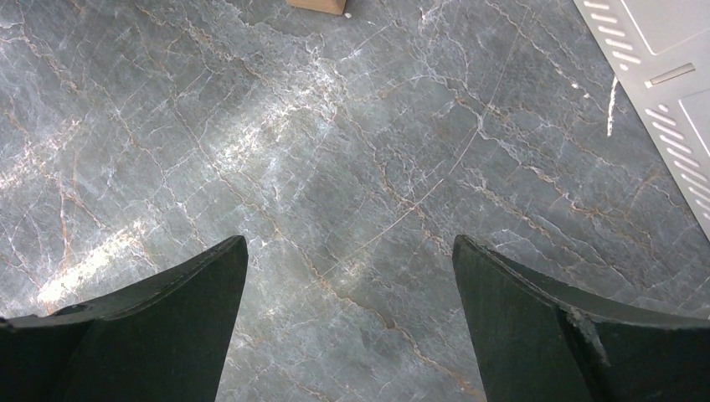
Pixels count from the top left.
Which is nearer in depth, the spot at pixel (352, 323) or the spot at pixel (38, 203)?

The spot at pixel (352, 323)

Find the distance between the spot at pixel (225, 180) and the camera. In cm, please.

Approximately 20.4cm

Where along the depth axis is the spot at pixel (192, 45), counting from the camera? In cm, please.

Approximately 20.1cm

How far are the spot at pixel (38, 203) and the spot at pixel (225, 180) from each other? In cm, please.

Approximately 13.2cm

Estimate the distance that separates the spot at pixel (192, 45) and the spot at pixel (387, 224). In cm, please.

Approximately 14.7cm

